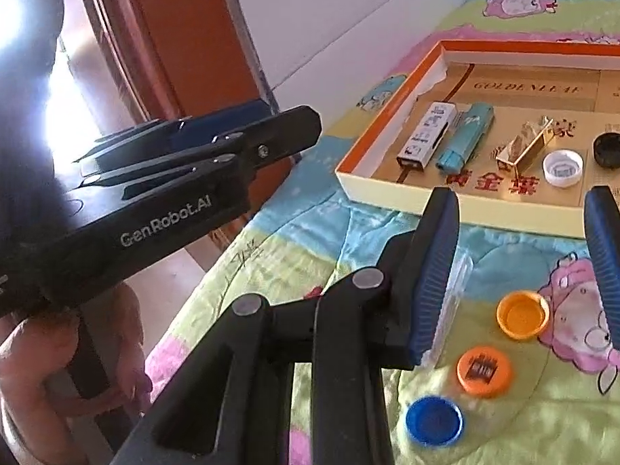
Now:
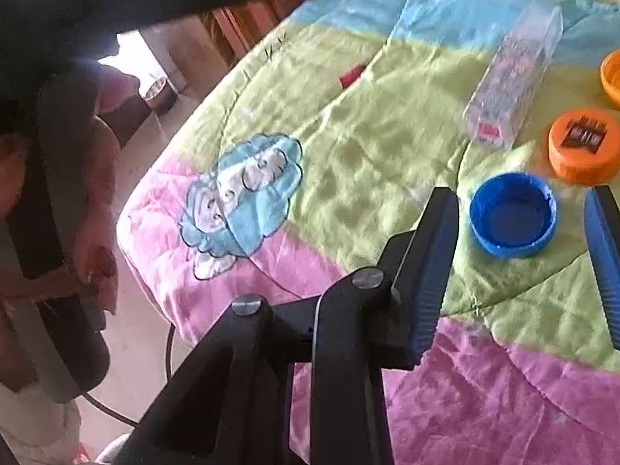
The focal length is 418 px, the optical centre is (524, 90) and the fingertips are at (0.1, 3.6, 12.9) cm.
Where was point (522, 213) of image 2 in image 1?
[441, 420]
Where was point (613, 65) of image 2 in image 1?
[508, 305]
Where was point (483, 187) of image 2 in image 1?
[413, 405]
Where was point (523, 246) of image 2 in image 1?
[443, 441]
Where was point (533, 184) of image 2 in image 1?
[447, 404]
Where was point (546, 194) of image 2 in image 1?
[456, 410]
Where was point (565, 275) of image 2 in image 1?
[473, 456]
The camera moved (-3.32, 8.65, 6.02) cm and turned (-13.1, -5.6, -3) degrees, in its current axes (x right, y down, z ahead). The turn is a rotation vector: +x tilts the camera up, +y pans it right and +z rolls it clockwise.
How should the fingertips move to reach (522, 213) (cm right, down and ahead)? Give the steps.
Match in image 1: (441, 420)
Lens distortion: too large to triangulate
Estimated depth ≈ 14.8 cm
Right of the camera = (x − centre x) × depth / focal length = (522 − 524) × 14.8 / 418 = -0.1 cm
Down from the camera = (y − centre y) × depth / focal length = (213 − 90) × 14.8 / 418 = 4.4 cm
Offset = (right, down, depth) − fingertips = (-0.1, 4.4, 14.8) − (0.1, 3.6, 12.9) = (-0.2, 0.8, 1.9) cm
Would the fingertips close on that exact spot? no
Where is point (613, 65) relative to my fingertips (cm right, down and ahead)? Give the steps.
Match in image 1: (508, 305)
Lens distortion: too large to triangulate
Estimated depth ≈ 19.1 cm
Right of the camera = (x − centre x) × depth / focal length = (613 − 524) × 19.1 / 418 = 4.1 cm
Down from the camera = (y − centre y) × depth / focal length = (65 − 90) × 19.1 / 418 = -1.1 cm
Offset = (right, down, depth) − fingertips = (4.1, -1.1, 19.1) − (0.1, 3.6, 12.9) = (4.0, -4.7, 6.2) cm
Would the fingertips close on that exact spot? no
